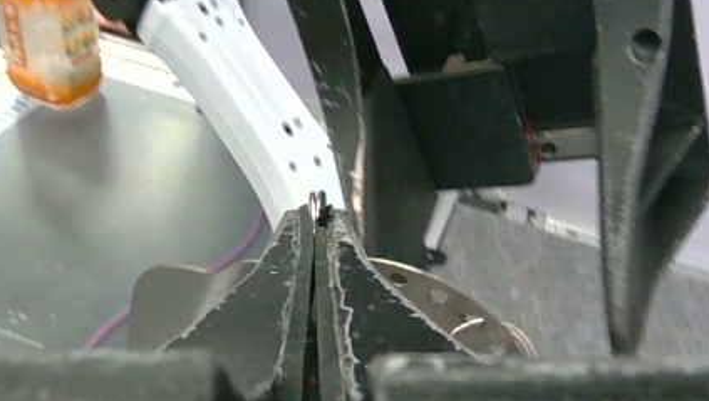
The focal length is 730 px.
What's the camera's distance to the surface at (x=128, y=158)?
73.1 cm
What's the camera's distance to the surface at (x=401, y=346)?
8.1 cm
What's the camera's distance to the surface at (x=304, y=229)?
12.9 cm
What's the camera's distance to the surface at (x=626, y=17)?
18.9 cm
What's the camera's distance to the surface at (x=369, y=78)?
23.3 cm
What's the camera's distance to the surface at (x=133, y=198)?
68.6 cm
